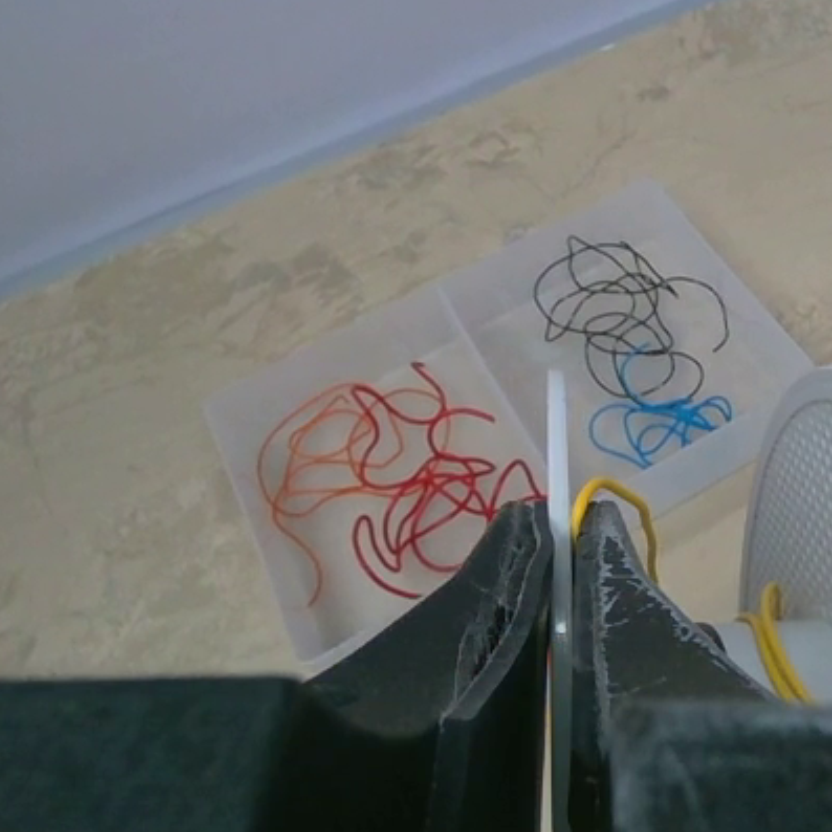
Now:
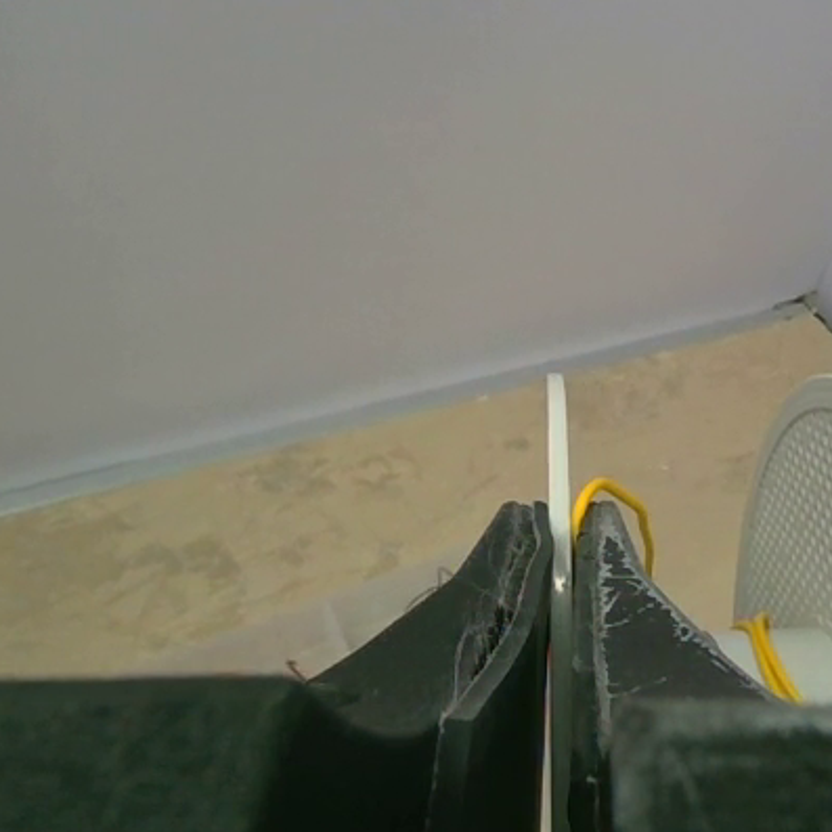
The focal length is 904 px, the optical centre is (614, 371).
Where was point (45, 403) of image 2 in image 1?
[109, 122]
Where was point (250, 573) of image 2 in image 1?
[364, 277]
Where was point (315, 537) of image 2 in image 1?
[430, 230]
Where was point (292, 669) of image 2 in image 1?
[420, 371]
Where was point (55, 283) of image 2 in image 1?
out of view
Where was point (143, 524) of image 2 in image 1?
[246, 244]
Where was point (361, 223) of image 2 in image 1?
out of view
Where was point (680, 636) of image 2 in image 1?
on the gripper
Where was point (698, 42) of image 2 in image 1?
out of view
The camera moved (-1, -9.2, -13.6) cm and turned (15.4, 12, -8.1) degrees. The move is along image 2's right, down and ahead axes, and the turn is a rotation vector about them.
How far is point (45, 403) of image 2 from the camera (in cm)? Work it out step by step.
In image 1: (109, 122)
Lens distortion: small
Corrected for the turn = (109, 122) rotated by (-15.4, -12, 8.1) degrees = (-111, 265)
Shift in x = -111 − 45 = -156 px
Pixels from centre = -111 − 614 = -725 px
Depth = (focal length × move right − pixels from centre × move ahead) / shift = (904 × (-1) − (-725) × (-13.6)) / (-156) = (-904 − 9860) / (-156) = -10764 / (-156) = 69.0 cm
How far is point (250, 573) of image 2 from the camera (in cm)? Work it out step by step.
In image 1: (364, 277)
Lens distortion: small
Corrected for the turn = (364, 277) rotated by (-15.4, -12, 8.1) degrees = (143, 472)
Shift in x = 143 − 250 = -107 px
Pixels from centre = 143 − 614 = -471 px
Depth = (focal length × move right − pixels from centre × move ahead) / shift = (904 × (-1) − (-471) × (-13.6)) / (-107) = (-904 − 6405.6) / (-107) = -7309.6 / (-107) = 68.3 cm
